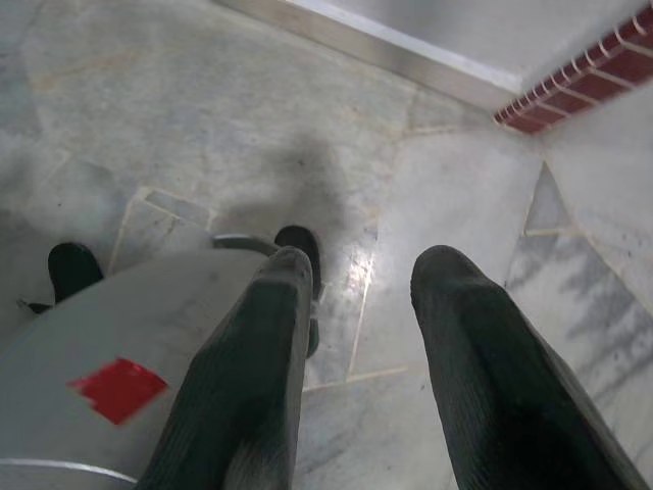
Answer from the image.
how far away is point (x=347, y=450) from the camera in this shot
Answer: Approx. 640 mm
Judging by depth only, is point (x=433, y=346) nearer to the viewer than point (x=323, y=466)? Yes or no?
Answer: Yes
Distance of point (x=120, y=263) from the lens?
Answer: Approx. 637 mm
What is the true 3D distance from point (x=347, y=450) to point (x=199, y=30)?
Answer: Approx. 683 mm
camera to point (x=199, y=30) distance pls
Answer: Approx. 628 mm
Can you tell how far point (x=411, y=128) is from the camera?
Answer: Approx. 627 mm
What's the distance from my viewpoint to point (x=337, y=221)?
Answer: Approx. 632 mm
distance from point (x=433, y=346) to point (x=337, y=221)?
Answer: Approx. 551 mm
